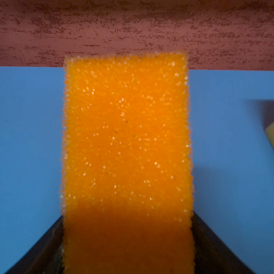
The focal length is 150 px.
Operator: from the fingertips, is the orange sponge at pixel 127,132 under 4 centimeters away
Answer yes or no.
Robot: no
